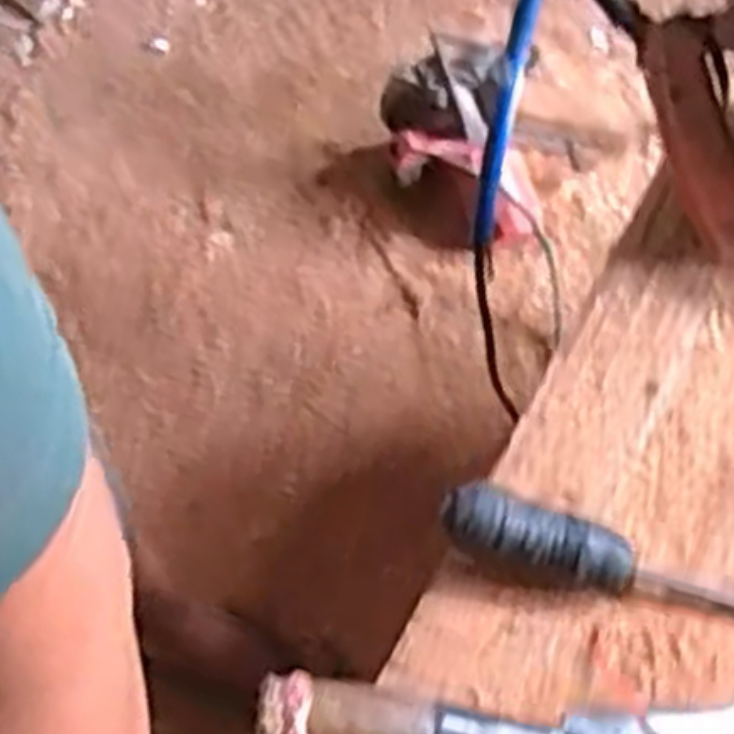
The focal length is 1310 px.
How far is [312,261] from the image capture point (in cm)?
159.9

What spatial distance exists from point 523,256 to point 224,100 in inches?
18.98

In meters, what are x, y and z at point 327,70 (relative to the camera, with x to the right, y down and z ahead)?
(-0.051, -0.383, 1.749)

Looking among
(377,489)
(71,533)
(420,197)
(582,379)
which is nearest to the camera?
(71,533)

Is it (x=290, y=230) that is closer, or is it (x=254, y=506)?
(x=254, y=506)

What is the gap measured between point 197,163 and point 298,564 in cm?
56.8

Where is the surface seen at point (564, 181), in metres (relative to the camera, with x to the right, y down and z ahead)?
(0.244, -0.228, 1.648)

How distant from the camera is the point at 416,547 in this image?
139.8 centimetres

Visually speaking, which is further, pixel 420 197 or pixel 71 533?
pixel 420 197

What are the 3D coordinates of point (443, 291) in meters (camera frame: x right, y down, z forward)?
(0.090, -0.087, 1.546)

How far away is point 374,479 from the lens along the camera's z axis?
1.456 m

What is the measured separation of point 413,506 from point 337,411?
0.156 metres

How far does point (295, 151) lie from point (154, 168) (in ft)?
0.584

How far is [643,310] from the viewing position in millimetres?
756

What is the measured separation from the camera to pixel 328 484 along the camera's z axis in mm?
1460

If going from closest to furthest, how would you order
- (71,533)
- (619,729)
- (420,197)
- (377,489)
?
(71,533), (619,729), (377,489), (420,197)

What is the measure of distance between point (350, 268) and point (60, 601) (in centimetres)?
126.9

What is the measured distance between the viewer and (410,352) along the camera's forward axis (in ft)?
5.009

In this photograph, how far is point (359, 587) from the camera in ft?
4.527

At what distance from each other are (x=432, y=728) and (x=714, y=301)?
0.314m

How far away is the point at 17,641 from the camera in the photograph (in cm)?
32.7

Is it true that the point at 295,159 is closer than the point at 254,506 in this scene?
No

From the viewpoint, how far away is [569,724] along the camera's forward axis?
61.9cm
